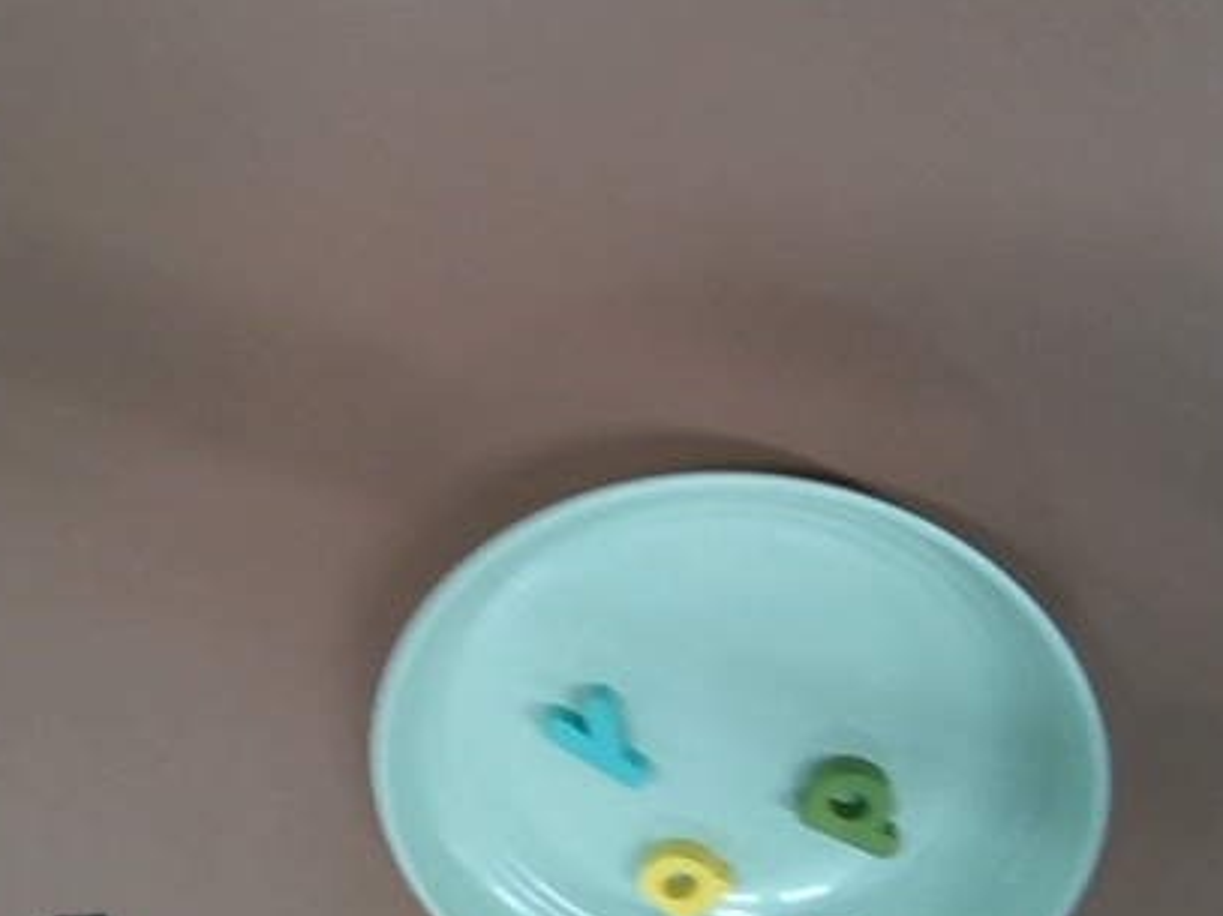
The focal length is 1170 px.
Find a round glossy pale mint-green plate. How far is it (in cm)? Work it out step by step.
Pixel: (779, 626)
Edge pixels: (374, 767), (1107, 767)
Size in the image = 1107 − 374 = 733 px
Real size ≈ 19.7 cm
Distance = focal length × real size ÷ size in the image = 1170 × 19.7 ÷ 733 = 31.4 cm
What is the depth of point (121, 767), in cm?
38.5
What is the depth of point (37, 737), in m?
0.385
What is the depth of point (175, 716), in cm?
37.2
